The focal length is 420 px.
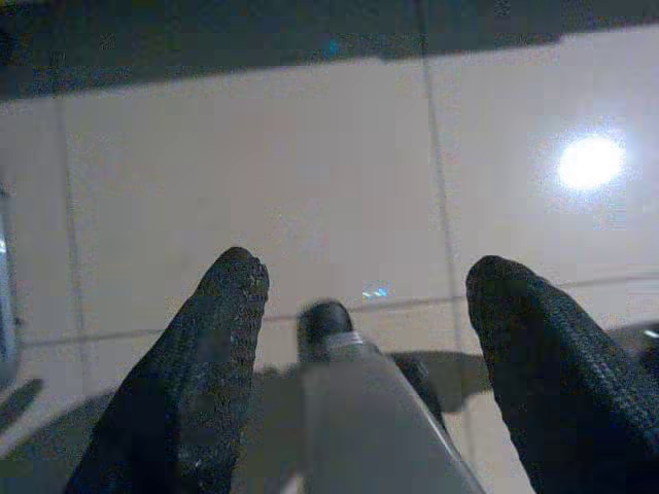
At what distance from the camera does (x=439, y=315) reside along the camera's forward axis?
2.004 feet

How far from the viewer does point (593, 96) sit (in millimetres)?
616

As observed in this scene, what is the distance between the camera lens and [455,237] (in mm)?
618

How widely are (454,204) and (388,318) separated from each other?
19.6cm

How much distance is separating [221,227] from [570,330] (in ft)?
1.962

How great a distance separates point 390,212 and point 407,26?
28.5cm

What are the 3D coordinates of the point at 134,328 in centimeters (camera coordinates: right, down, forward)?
(-29.6, 11.8, 61.4)

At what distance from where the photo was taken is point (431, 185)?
62.2 cm

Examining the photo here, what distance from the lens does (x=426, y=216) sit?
0.620 meters

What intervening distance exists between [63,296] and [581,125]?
81.8 centimetres

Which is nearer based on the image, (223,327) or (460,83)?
(223,327)

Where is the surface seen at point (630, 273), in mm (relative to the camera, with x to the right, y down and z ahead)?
(438, 35, 611)

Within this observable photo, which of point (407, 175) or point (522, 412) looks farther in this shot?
point (407, 175)

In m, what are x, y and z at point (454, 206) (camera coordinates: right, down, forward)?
(0.179, -0.064, 0.619)

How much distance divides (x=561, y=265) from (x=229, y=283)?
64.0cm

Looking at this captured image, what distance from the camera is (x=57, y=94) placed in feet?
2.079

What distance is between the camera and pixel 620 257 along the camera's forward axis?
61.1cm

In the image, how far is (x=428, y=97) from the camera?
62.4 centimetres

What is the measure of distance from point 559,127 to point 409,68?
241 mm

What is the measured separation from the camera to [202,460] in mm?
64

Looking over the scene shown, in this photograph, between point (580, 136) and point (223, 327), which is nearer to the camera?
point (223, 327)
